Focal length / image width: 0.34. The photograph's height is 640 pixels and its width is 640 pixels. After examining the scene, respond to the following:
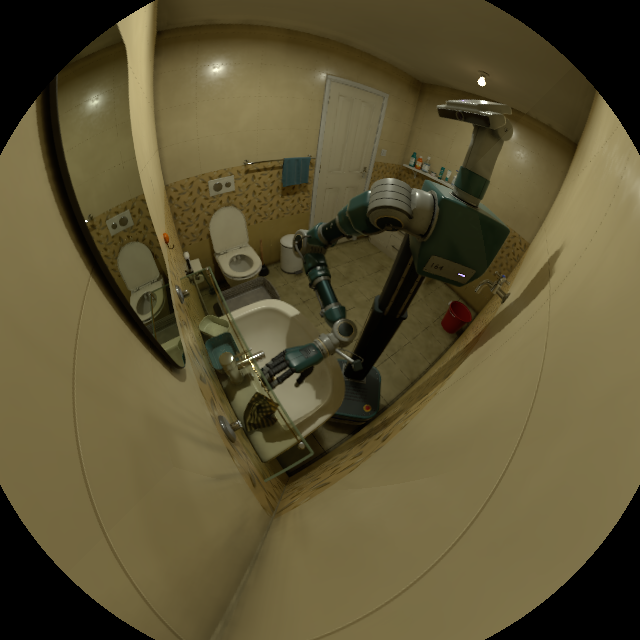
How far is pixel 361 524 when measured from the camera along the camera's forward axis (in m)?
0.097

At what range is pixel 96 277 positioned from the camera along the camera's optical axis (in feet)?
0.333

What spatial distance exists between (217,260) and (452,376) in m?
1.921

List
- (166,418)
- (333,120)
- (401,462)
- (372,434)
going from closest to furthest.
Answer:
(166,418) < (401,462) < (372,434) < (333,120)

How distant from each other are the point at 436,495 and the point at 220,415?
0.408 meters

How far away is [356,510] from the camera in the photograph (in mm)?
126

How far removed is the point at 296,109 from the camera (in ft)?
3.870

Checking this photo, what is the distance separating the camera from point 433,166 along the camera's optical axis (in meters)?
1.913

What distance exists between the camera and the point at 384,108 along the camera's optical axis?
4.789 feet

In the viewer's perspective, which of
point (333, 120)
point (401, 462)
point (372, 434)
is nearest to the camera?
point (401, 462)

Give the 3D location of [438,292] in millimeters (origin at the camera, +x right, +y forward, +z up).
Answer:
(1489, 2433, 346)

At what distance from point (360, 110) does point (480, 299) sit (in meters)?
2.560

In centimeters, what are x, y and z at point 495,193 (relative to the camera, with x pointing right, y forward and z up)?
(185.5, 147.6, 133.7)

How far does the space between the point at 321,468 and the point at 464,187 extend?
34.51 inches

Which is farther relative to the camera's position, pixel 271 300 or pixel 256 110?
pixel 256 110

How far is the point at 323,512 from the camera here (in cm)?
16.3

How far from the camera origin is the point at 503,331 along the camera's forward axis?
0.277 meters

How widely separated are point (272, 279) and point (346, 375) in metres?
1.355

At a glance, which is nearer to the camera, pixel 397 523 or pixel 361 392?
pixel 397 523

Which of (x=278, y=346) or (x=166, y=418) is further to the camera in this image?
(x=278, y=346)

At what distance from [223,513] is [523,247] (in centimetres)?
276.1

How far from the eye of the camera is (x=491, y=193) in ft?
4.973

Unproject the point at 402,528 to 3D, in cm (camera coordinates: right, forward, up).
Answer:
(4.1, 6.7, -10.5)
